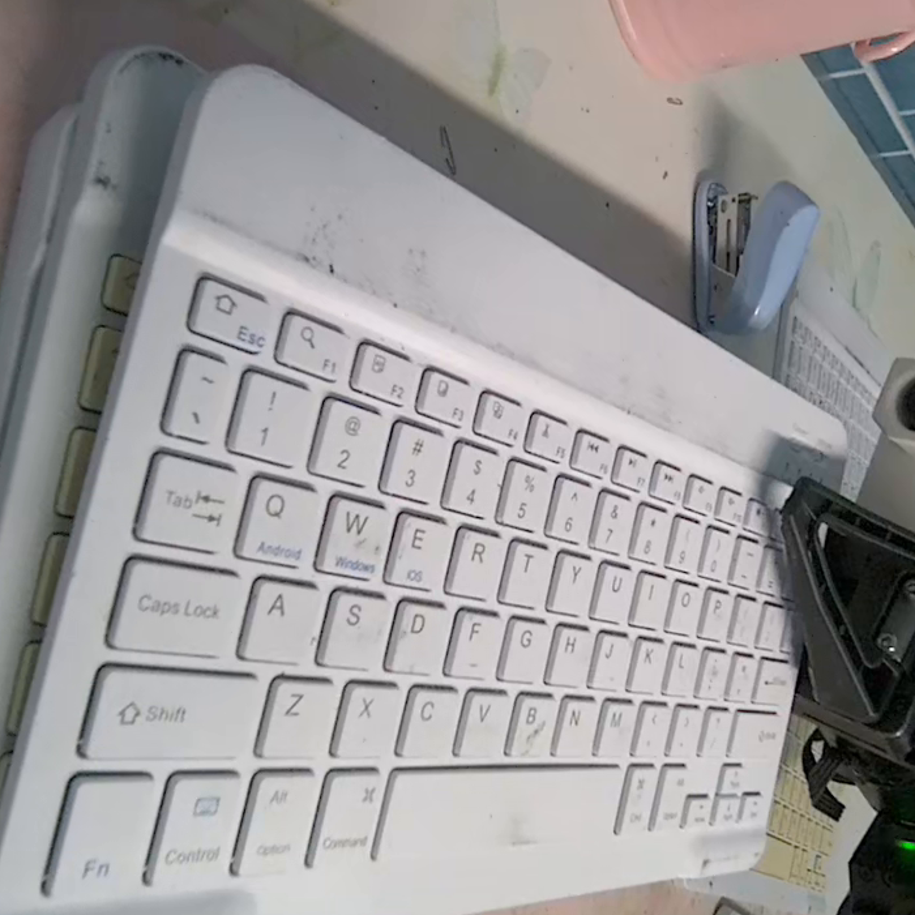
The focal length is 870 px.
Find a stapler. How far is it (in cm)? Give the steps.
Position in the image: (773, 263)
Endpoints: (693, 255), (806, 255)
Apparent span = 806 - 693 = 113 px
True span ≈ 4.5 cm
Distance from the camera = focal length * true span / apparent span = 870 * 4.5 / 113 = 34.6 cm
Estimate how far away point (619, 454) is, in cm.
23.0
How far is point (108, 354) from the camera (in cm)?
14.8
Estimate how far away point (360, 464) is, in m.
0.172
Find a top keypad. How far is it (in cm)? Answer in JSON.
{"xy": [413, 574], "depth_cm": 18.4}
